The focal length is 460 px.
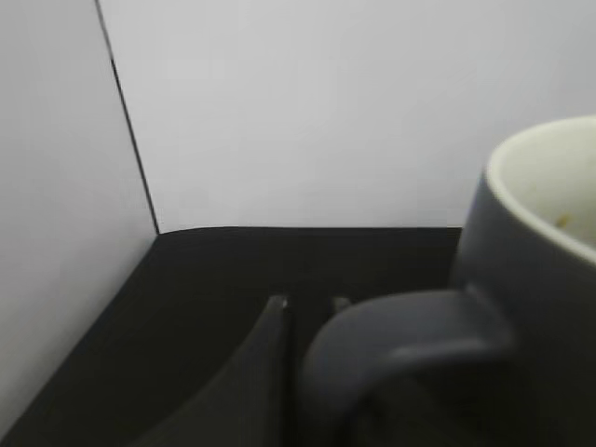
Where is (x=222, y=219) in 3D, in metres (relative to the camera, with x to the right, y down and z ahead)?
(-0.077, 0.011, 0.464)

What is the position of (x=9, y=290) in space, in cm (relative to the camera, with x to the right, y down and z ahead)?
(-18.8, 5.3, 30.1)

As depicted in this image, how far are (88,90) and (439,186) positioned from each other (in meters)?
0.312

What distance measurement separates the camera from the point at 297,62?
37.7 centimetres

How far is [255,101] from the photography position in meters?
0.398

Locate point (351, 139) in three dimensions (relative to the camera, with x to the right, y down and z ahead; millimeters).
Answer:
(48, -62, 409)

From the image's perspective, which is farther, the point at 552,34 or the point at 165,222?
the point at 165,222

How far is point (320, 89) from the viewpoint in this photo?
387 millimetres

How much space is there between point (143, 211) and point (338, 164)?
200mm

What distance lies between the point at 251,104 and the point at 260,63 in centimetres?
3.6

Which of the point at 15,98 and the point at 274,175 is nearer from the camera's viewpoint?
the point at 15,98

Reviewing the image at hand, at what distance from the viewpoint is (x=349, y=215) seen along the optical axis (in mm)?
451

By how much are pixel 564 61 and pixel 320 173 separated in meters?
0.215

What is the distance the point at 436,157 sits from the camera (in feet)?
1.352

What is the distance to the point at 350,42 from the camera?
0.365m

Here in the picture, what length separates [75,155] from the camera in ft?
1.172

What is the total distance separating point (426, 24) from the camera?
35.3 cm

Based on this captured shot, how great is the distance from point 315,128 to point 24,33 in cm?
22.4

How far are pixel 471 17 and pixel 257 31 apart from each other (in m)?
0.164

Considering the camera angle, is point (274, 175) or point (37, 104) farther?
point (274, 175)

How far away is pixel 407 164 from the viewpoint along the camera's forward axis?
41.8cm
